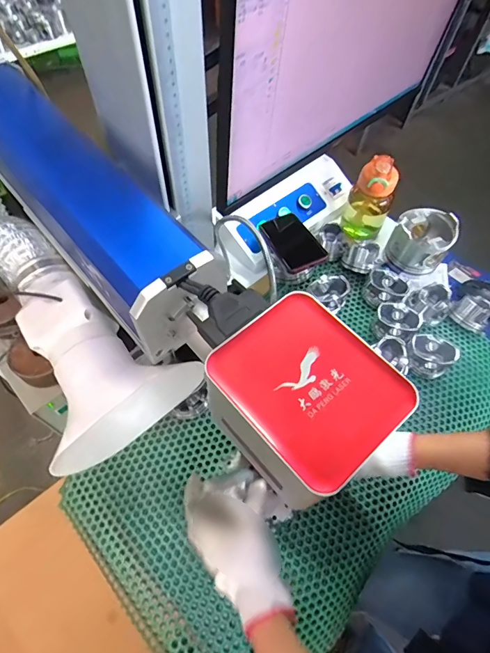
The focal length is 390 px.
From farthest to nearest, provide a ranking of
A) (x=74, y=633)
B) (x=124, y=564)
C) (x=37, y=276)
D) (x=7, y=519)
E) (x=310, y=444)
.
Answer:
(x=7, y=519) → (x=74, y=633) → (x=124, y=564) → (x=37, y=276) → (x=310, y=444)

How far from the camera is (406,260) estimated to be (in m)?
0.79

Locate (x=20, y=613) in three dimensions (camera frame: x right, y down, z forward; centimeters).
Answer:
(-62.0, 79.2, 108.0)

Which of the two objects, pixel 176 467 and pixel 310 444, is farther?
pixel 176 467

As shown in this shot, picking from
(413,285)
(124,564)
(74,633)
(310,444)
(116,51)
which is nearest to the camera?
(310,444)

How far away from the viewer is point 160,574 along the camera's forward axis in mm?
515

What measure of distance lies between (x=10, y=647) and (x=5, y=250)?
45.81 inches

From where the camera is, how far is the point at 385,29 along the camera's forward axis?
75.2cm

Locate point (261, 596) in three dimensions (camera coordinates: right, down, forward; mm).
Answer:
(16, 260, 377)

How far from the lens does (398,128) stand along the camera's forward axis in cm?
248.3

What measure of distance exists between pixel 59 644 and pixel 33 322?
110.2 centimetres

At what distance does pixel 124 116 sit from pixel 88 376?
27.3 cm

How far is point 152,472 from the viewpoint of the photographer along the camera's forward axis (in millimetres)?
578

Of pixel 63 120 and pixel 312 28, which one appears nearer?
pixel 63 120

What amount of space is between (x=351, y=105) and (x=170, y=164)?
0.79 m

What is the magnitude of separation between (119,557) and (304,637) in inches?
10.23

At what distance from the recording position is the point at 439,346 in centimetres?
66.0

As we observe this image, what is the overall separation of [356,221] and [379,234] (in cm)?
6.3

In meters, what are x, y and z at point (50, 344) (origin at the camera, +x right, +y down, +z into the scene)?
(-0.206, 0.019, 0.415)

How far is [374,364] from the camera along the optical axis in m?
0.27

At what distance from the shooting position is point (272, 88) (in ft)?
1.43

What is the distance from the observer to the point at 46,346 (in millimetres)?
416

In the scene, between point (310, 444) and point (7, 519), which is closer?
point (310, 444)
